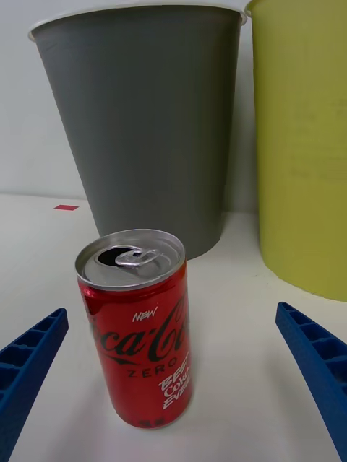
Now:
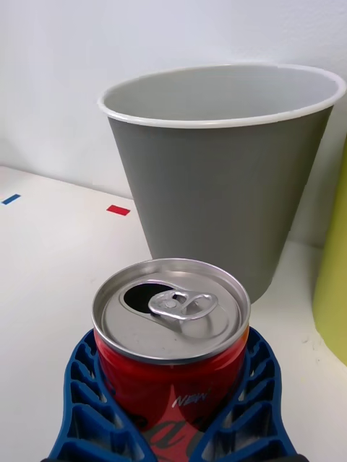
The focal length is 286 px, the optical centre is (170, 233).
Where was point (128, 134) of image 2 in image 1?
[53, 41]
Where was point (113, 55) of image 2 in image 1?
hidden
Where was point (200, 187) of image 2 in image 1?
[125, 88]
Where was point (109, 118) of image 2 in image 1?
[34, 34]
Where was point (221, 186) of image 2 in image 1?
[144, 85]
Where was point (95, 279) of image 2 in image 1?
[33, 256]
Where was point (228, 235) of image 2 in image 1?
[161, 152]
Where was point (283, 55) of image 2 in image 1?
hidden
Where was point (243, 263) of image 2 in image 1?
[182, 192]
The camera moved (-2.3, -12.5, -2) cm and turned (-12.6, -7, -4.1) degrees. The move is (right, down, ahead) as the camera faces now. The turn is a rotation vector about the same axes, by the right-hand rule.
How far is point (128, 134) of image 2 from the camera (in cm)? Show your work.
Same point in image 1: (53, 41)
Lens distortion: small
Corrected for the turn = (53, 41) rotated by (12.6, 7, 4.1) degrees = (91, -65)
Parallax in y = -65 - 134 = -199 px
Pixels from centre = -65 - 233 = -298 px
Depth = (focal length * move down - pixels from centre * move ahead) / parallax = (286 * (-12.5) - (-298) * (-2)) / (-199) = (-3575 - 596) / (-199) = -4171 / (-199) = 21.0 cm
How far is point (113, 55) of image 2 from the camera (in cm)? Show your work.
Same point in image 1: hidden, so can't triangulate
Depth by eye ~ 39.8 cm
